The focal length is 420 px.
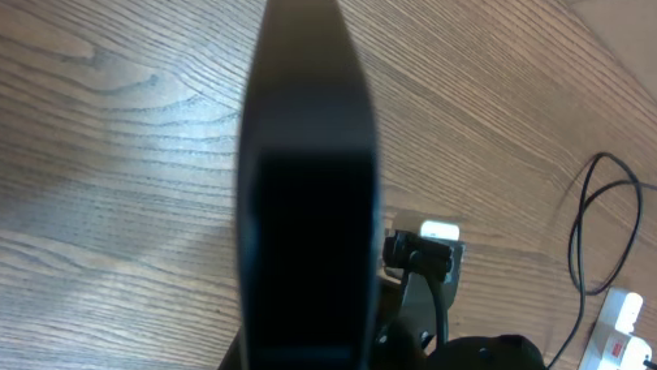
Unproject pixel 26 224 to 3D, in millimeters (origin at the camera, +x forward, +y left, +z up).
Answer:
(248, 186, -24)

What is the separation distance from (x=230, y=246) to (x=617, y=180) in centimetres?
54.5

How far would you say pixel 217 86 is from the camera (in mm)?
291

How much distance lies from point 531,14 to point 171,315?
44.4cm

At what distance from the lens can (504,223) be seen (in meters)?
0.486

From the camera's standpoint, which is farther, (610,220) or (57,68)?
(610,220)

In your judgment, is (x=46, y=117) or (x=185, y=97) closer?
(x=46, y=117)

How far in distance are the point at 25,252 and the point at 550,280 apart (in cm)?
57.1

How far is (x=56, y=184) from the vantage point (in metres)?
0.252

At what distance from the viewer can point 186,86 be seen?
28.0 centimetres

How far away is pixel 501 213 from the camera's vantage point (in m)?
0.481

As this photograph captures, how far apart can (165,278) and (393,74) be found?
24.7cm

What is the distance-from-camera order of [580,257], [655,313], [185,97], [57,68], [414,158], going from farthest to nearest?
1. [655,313]
2. [580,257]
3. [414,158]
4. [185,97]
5. [57,68]

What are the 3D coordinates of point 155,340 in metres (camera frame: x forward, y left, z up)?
(0.305, 0.128, -0.114)

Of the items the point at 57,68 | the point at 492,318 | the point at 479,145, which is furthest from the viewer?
the point at 492,318

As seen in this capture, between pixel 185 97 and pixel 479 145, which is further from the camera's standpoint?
pixel 479 145

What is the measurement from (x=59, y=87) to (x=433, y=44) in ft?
0.983

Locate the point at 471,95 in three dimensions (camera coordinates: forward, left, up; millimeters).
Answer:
(421, -139, 88)

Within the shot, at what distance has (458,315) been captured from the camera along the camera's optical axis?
478 mm

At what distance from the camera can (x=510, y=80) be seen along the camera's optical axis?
1.459 ft

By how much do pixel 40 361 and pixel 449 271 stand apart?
10.73 inches

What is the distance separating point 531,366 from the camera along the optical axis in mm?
181

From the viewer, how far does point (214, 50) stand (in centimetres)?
28.5
